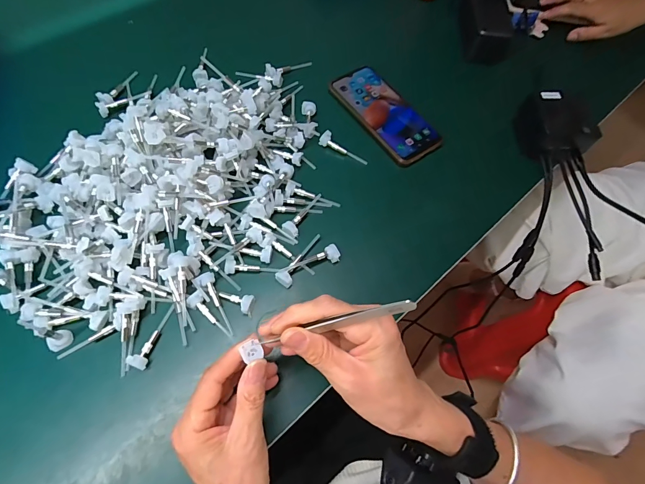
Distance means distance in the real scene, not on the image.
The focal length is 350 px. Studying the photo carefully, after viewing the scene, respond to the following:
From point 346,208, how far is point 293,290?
4.52 inches

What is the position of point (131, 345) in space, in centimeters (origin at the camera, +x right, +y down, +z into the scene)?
(-17.8, 9.6, 32.8)

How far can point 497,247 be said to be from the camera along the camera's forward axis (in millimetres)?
627

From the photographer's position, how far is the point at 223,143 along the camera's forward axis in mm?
388

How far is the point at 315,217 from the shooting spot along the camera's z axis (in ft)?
1.329

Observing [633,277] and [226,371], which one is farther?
[633,277]

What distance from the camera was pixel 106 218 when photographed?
13.93 inches

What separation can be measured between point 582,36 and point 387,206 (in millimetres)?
462

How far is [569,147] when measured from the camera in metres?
0.452

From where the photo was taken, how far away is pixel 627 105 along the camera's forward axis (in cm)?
145.9

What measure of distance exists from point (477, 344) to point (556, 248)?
0.449 metres

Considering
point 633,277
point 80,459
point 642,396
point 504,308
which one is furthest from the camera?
point 504,308

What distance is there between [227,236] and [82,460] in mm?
228

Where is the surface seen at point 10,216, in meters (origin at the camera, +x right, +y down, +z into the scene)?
(-0.306, -0.025, 0.346)

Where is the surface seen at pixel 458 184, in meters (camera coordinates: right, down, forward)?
(0.167, -0.071, 0.436)

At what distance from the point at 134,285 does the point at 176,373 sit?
0.093 m

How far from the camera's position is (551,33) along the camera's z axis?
571 millimetres

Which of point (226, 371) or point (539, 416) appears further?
point (539, 416)

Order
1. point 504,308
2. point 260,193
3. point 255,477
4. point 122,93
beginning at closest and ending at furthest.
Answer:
1. point 255,477
2. point 260,193
3. point 122,93
4. point 504,308

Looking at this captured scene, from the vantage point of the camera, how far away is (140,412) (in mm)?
314

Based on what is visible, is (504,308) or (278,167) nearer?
(278,167)

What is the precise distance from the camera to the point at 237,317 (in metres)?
0.354

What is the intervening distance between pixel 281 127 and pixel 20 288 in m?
0.316
